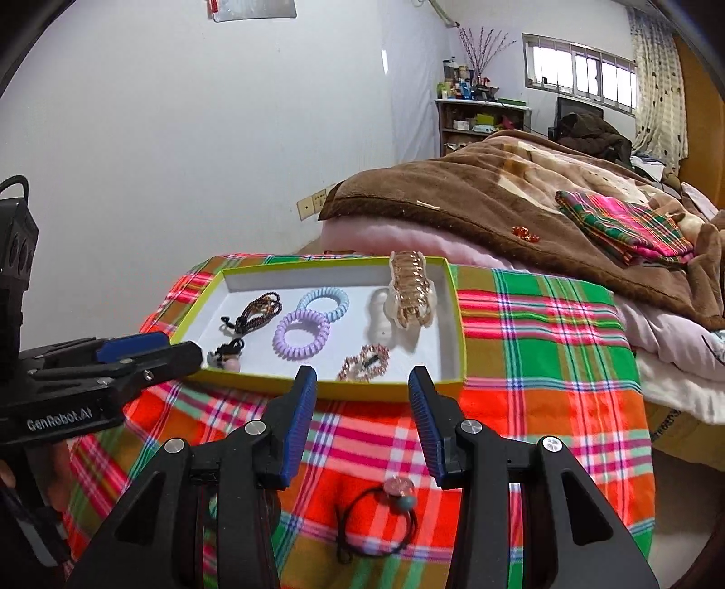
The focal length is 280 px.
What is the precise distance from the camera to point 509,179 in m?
0.551

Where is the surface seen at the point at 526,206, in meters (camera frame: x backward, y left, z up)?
(-0.475, -0.340, 0.200)

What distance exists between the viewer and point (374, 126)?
1.317 m

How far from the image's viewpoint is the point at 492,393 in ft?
0.633

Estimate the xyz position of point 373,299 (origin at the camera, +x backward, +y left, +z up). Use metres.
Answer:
(-0.291, -0.013, 0.005)

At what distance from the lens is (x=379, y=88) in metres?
1.215

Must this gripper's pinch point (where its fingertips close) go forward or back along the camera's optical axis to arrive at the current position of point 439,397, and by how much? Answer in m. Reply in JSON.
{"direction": "back", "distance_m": 0.035}

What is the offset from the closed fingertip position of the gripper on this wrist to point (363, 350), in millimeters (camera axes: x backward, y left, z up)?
(-97, -1, -1)

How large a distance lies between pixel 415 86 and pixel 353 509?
2099 millimetres

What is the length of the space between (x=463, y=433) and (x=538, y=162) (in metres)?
1.003

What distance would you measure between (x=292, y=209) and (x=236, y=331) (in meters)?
0.981

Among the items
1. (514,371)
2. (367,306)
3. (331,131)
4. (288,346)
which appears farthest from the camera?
(331,131)

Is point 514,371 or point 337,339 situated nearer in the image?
point 514,371

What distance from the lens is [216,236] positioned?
89.4 centimetres

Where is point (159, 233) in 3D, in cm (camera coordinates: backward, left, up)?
(-71.2, 65.4, 23.0)

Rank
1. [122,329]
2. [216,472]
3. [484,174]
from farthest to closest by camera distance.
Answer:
[122,329] → [484,174] → [216,472]

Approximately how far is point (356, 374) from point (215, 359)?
0.134 meters

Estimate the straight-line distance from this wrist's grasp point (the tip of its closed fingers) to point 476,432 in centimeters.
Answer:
6.6

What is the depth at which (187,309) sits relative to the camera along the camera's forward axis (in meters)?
0.324

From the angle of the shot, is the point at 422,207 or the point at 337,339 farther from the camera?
the point at 422,207

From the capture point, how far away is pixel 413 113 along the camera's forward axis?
1.539 meters

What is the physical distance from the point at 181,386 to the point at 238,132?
3.046ft

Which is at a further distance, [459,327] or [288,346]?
[288,346]

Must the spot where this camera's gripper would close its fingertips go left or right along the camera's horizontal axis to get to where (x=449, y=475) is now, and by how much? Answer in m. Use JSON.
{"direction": "right", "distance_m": 0.023}

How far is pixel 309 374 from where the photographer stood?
0.112 m

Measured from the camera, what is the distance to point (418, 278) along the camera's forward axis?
23.5 centimetres

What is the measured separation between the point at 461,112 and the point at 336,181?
1414 millimetres
